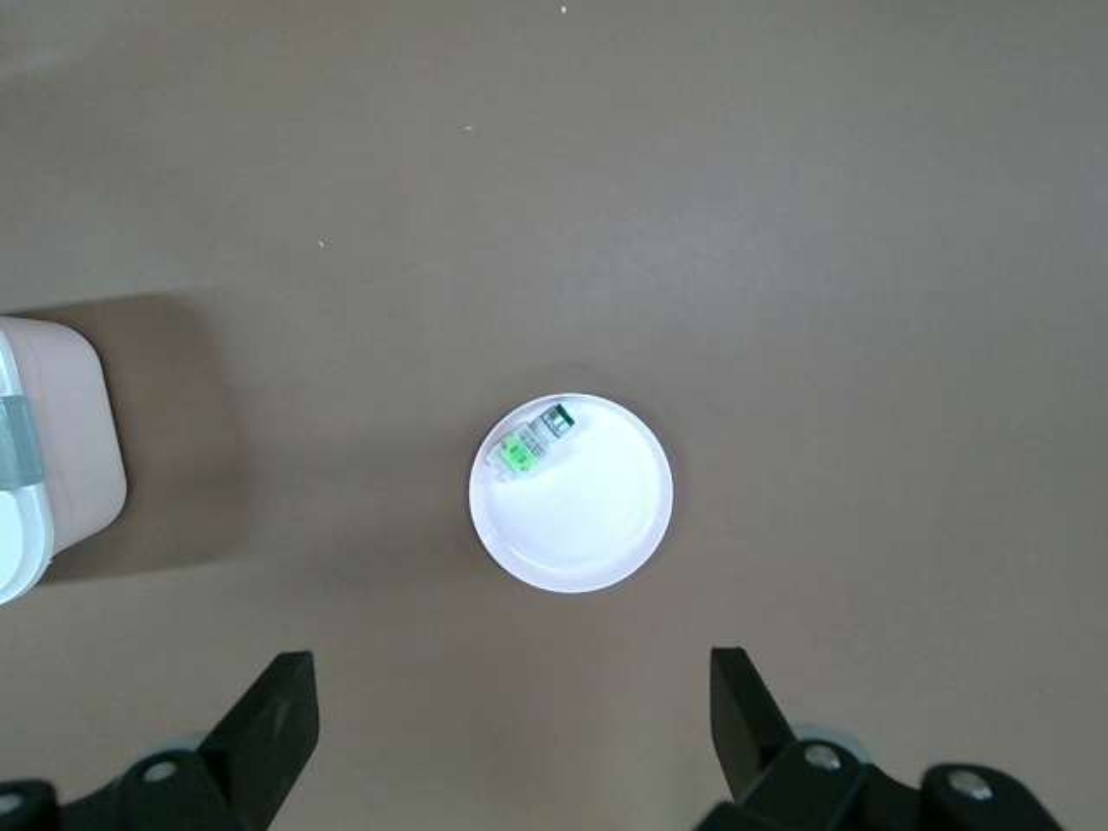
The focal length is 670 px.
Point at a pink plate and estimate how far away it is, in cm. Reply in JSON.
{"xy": [598, 528], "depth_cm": 62.5}
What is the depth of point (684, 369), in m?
0.608
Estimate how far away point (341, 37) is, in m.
0.579
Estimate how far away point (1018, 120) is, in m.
0.574
